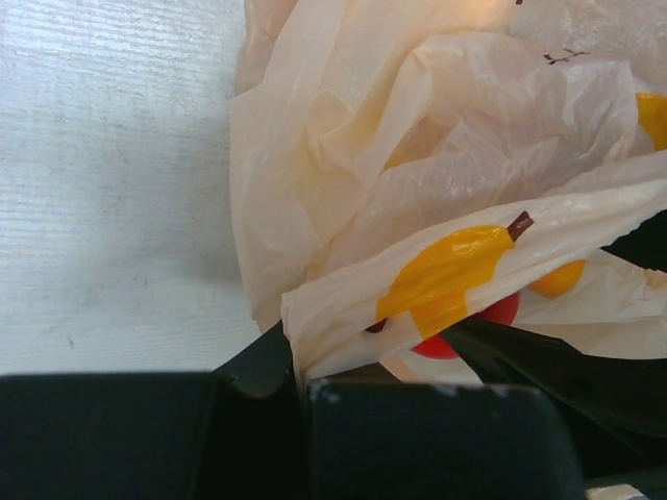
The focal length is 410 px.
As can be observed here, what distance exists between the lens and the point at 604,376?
117 mm

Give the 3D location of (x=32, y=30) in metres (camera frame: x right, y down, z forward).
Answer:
(-0.120, -0.090, 0.163)

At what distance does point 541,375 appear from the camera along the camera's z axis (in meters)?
0.130

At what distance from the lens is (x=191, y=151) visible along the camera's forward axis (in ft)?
0.659

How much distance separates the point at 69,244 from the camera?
193mm

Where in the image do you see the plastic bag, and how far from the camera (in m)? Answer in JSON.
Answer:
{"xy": [344, 156], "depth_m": 0.209}

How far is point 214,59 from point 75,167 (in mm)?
80

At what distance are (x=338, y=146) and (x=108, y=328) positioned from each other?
15.2 centimetres

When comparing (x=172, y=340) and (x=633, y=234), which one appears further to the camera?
(x=172, y=340)

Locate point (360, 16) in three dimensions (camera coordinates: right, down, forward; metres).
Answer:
(0.014, -0.114, 0.193)

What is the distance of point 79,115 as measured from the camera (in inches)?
7.01

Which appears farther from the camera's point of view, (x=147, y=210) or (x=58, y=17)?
(x=147, y=210)

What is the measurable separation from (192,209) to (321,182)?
0.222 feet

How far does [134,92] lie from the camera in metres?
0.183

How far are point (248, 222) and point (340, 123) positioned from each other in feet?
0.225

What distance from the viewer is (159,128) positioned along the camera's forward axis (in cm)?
19.2

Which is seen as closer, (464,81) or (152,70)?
(152,70)

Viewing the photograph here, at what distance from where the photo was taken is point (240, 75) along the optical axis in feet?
0.650
